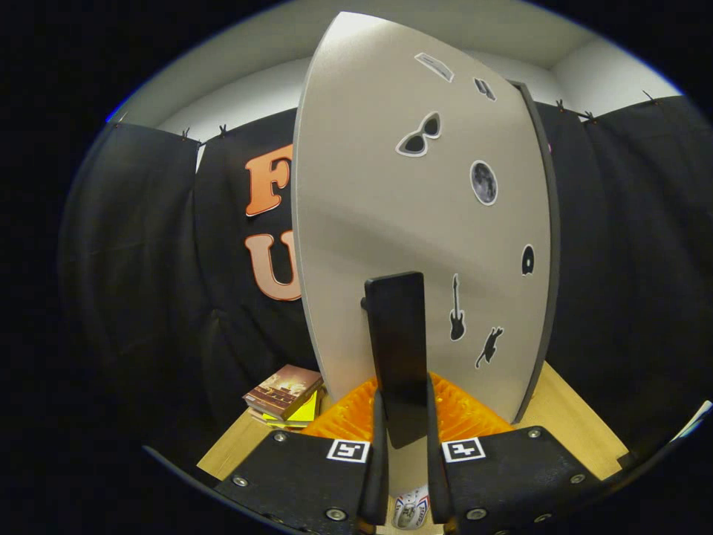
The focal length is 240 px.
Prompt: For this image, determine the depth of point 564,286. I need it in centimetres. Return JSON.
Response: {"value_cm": 63.9}

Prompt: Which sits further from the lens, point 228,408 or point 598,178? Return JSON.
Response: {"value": "point 228,408"}

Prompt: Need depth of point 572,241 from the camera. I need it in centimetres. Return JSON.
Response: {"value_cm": 60.1}

